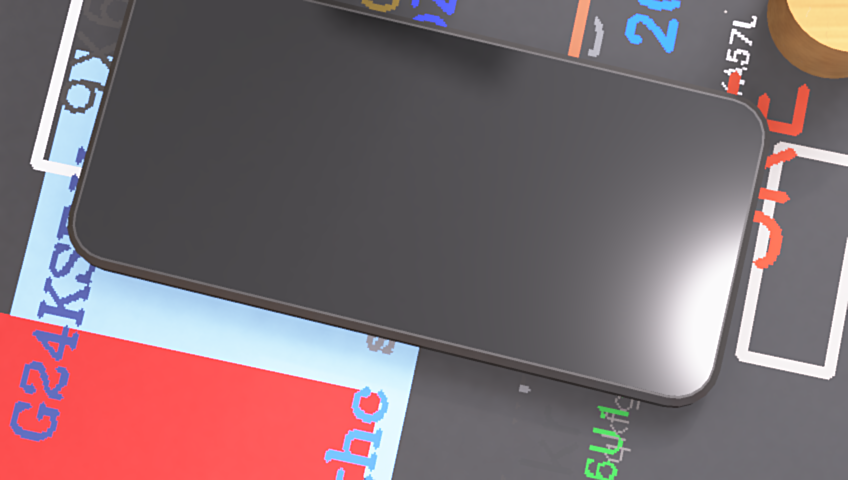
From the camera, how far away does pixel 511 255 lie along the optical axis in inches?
15.47

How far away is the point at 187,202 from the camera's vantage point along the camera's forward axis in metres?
0.40

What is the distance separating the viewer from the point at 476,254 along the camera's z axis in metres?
0.39

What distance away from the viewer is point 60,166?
1.333ft

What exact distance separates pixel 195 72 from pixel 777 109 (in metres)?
0.13

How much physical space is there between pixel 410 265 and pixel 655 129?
0.06 metres

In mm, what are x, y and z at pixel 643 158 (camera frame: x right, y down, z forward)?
(47, -17, 396)

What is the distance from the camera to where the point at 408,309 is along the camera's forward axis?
391mm

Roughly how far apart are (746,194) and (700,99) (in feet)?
0.07

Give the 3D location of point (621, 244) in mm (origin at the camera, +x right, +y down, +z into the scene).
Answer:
(42, 1, 393)

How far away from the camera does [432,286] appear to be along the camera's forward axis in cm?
39.2

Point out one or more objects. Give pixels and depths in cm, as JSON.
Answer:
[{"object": "phone", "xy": [426, 189], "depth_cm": 39.6}]

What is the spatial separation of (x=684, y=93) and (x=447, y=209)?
0.06 meters

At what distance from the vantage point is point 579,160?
0.40 meters

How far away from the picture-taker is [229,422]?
39.6 cm
